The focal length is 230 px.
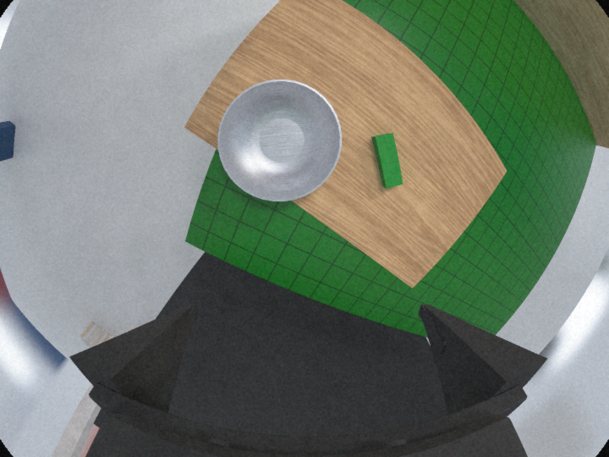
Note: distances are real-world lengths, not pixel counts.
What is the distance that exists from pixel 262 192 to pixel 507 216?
56.3 cm

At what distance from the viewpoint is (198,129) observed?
34.8 cm

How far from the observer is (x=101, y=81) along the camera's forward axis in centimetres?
75.2

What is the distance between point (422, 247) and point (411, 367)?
0.560m

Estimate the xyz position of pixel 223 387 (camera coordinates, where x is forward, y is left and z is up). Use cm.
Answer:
(37.6, 16.6, -32.6)

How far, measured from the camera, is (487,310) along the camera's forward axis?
52.2cm

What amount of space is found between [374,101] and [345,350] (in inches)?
26.48

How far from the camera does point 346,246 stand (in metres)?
0.433

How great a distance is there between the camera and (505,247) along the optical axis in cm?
44.1

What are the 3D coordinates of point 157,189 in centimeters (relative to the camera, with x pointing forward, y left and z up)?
(101.1, 75.7, 19.8)

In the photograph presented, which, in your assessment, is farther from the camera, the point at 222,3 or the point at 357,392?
the point at 222,3

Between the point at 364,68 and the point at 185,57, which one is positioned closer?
the point at 364,68

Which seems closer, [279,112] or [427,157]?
[279,112]

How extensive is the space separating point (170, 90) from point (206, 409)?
1211 mm

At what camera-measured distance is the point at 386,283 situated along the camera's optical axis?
1.532 feet

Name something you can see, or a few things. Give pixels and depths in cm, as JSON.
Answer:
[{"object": "block", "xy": [387, 160], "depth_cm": 35.0}, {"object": "bowl", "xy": [279, 140], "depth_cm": 35.6}]

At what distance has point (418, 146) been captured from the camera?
0.360 meters

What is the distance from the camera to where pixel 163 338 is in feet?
0.200
